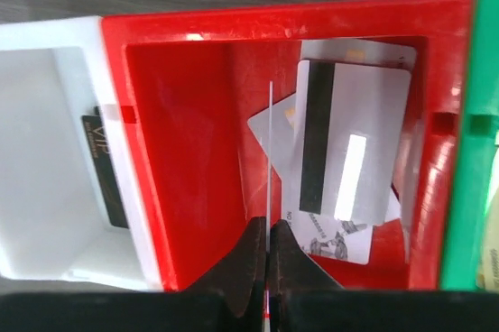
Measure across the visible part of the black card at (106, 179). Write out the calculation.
Physical size ≈ 8.1 cm
Edges: (90, 115), (119, 226)
Size in pixels = √((119 − 90)² + (226 − 115)²) = 115 px
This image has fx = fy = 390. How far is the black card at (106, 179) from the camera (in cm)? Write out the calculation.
Distance = focal length × physical size ÷ size in pixels = 390 × 8.1 ÷ 115 = 27.5 cm
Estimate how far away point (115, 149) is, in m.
0.159
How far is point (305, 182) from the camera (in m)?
0.219
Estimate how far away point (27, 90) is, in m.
0.226
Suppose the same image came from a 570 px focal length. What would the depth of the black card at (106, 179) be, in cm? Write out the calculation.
Distance = focal length × physical size ÷ size in pixels = 570 × 8.1 ÷ 115 = 40.1 cm
